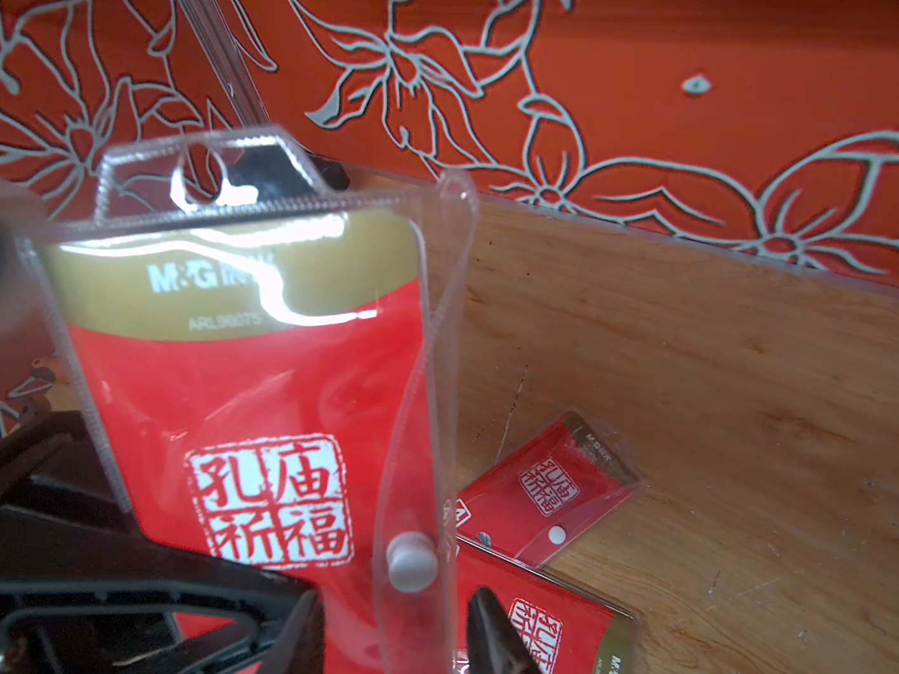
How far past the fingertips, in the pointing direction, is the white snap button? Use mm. 11 mm.
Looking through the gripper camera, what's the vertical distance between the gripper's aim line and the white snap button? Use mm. Up by 4 mm.
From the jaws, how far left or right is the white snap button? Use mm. Right by 3 mm.
